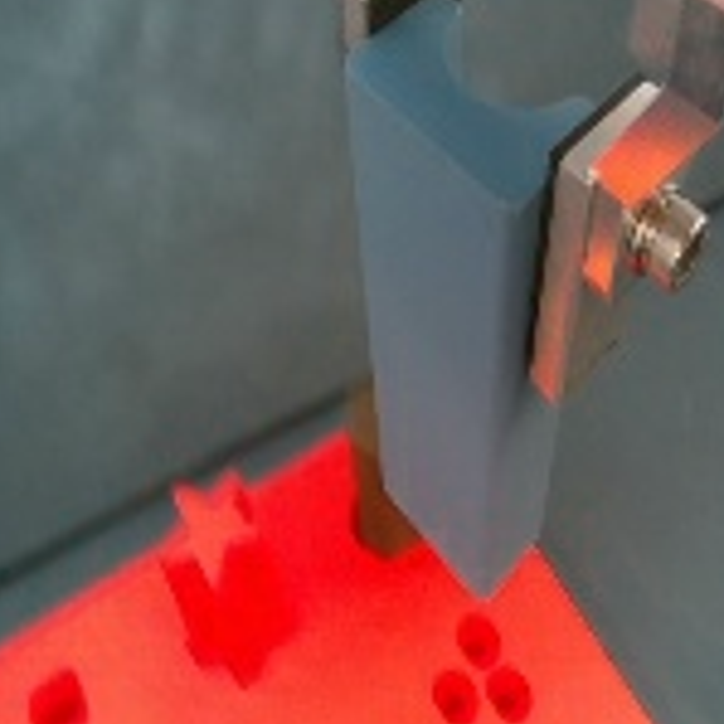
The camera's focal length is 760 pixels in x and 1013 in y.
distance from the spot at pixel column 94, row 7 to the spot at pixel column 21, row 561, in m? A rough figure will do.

My estimate is 0.20 metres.

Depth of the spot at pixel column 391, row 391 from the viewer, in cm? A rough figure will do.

Somewhere near 17 centimetres.

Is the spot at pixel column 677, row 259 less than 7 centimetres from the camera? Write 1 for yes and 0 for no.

0

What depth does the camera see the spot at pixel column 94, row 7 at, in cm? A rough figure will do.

Maybe 39 centimetres.

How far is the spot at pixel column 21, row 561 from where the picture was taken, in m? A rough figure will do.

About 0.38 metres.

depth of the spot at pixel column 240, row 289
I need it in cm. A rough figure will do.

Looks like 41 centimetres.

